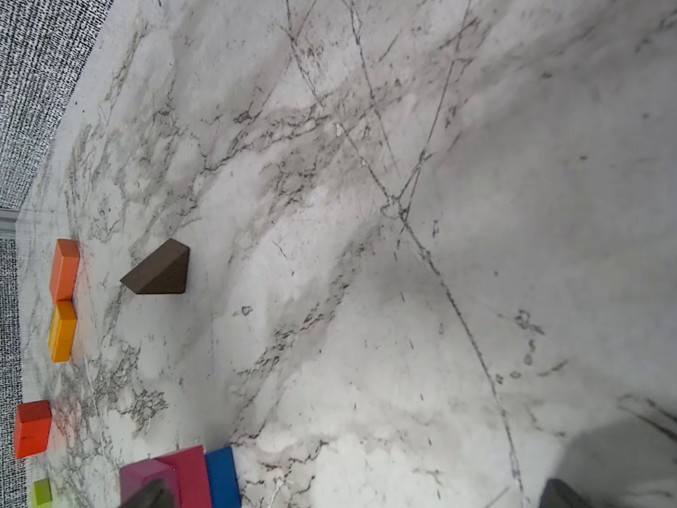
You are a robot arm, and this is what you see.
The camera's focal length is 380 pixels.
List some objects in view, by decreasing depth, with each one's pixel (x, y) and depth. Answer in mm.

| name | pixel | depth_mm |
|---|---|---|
| orange block | [33, 420] | 459 |
| yellow block | [63, 325] | 391 |
| orange block | [66, 259] | 380 |
| brown triangular block | [164, 271] | 223 |

